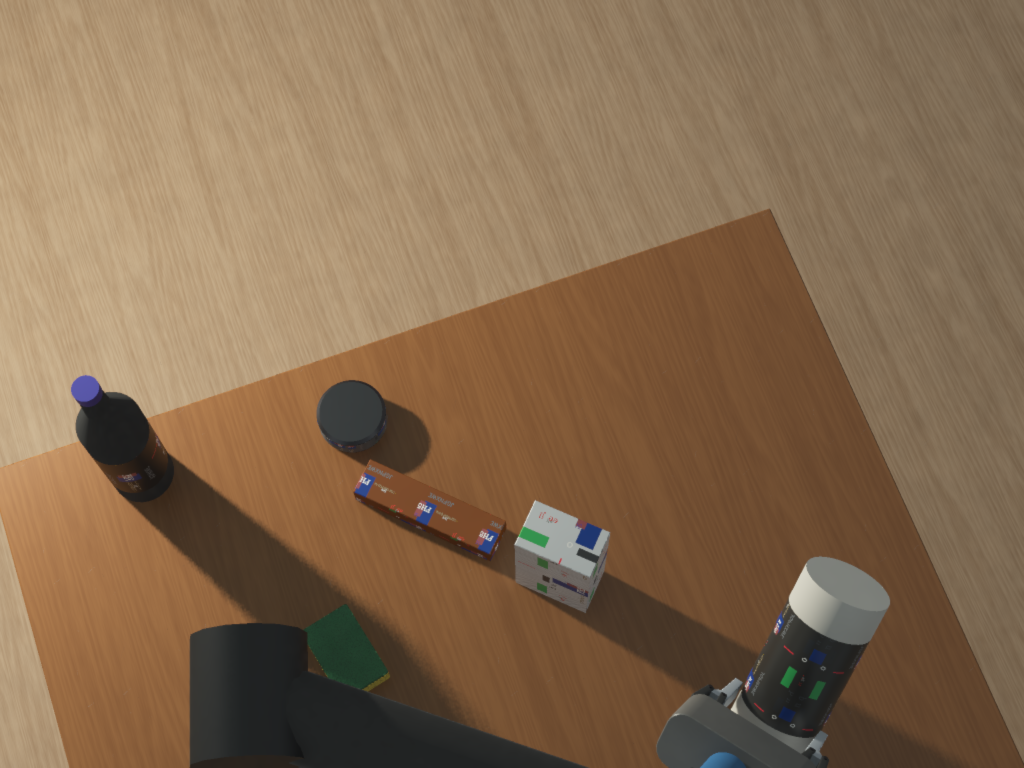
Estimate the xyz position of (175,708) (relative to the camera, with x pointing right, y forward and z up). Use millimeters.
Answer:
(-393, 2060, -379)

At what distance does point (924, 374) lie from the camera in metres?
3.200

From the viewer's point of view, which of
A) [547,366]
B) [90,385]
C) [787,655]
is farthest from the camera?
[547,366]

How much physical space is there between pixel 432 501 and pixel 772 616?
427 mm

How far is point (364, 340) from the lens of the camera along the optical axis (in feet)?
10.609

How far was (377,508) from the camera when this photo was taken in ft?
7.005

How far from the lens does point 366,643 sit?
2049 millimetres

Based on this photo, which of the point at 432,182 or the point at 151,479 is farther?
the point at 432,182

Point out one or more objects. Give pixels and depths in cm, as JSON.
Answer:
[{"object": "box", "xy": [560, 556], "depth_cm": 193.9}, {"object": "can", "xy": [352, 416], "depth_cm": 214.6}]

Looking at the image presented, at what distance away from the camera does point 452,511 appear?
2.104 m

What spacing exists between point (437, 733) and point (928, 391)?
1.917 metres

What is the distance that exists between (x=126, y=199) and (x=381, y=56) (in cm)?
56.6

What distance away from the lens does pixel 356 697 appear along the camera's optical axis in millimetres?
1486

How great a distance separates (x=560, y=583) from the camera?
2015 mm

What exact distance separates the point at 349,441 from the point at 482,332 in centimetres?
22.5

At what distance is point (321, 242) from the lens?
330.3 centimetres

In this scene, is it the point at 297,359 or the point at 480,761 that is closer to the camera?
the point at 480,761

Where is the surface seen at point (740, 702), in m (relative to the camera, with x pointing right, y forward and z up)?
(0.227, 1.755, -0.317)
